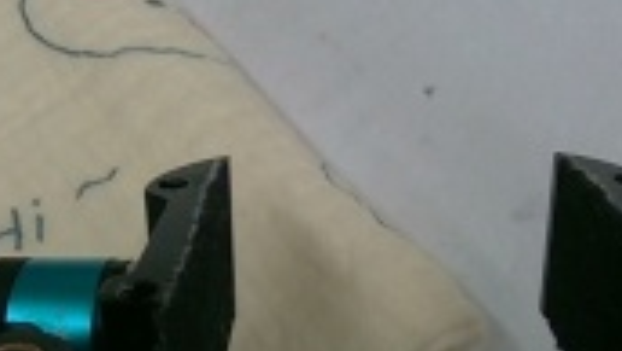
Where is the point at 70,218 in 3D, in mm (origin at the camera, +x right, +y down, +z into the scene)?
(-37, 7, 122)

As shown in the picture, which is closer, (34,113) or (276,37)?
(34,113)

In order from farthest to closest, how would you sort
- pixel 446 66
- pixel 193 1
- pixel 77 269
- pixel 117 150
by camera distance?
pixel 193 1
pixel 446 66
pixel 117 150
pixel 77 269

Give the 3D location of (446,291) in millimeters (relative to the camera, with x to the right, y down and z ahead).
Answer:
(17, 15, 100)

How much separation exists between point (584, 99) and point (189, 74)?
7.2cm

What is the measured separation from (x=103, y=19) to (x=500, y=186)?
87 millimetres

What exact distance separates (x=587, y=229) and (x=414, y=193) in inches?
2.16

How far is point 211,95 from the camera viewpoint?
133 mm

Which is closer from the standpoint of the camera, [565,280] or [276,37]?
[565,280]

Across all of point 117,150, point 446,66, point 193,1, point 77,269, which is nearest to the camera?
point 77,269

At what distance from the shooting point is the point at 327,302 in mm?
99

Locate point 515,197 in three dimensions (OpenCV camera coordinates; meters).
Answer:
(0.035, 0.004, 0.136)

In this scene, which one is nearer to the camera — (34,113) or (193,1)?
(34,113)

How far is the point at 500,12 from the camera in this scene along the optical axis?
15.9 centimetres

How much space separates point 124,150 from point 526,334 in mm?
71

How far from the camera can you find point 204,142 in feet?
0.404

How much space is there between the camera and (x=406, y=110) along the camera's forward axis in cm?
15.1

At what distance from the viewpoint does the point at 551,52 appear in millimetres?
151

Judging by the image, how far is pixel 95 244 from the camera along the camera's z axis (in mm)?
116

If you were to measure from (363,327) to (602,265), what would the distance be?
0.029 m

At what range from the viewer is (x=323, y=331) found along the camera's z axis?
0.319ft

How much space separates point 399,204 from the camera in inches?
5.51
